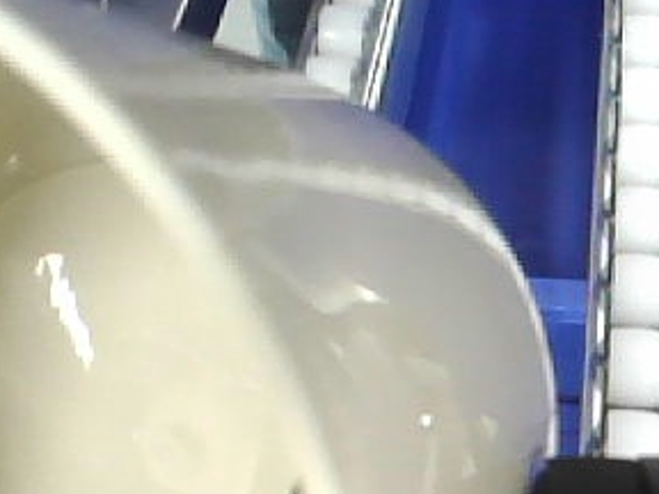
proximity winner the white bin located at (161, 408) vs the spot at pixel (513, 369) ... The spot at pixel (513, 369).
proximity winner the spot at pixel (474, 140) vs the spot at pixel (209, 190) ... The spot at pixel (209, 190).
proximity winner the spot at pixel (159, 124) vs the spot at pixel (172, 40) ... The spot at pixel (159, 124).
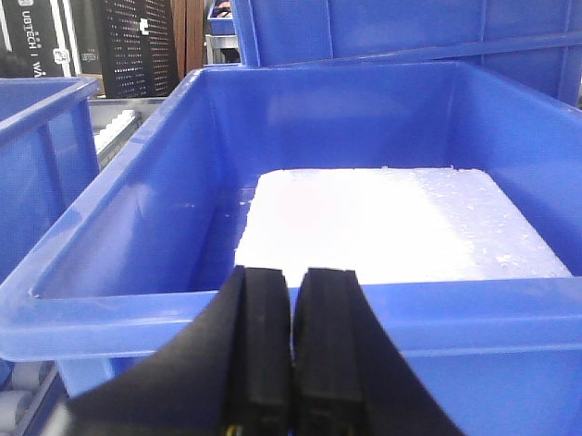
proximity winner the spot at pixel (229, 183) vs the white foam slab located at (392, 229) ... The white foam slab located at (392, 229).
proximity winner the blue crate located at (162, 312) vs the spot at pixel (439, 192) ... The blue crate located at (162, 312).
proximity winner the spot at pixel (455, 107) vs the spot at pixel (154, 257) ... The spot at pixel (154, 257).
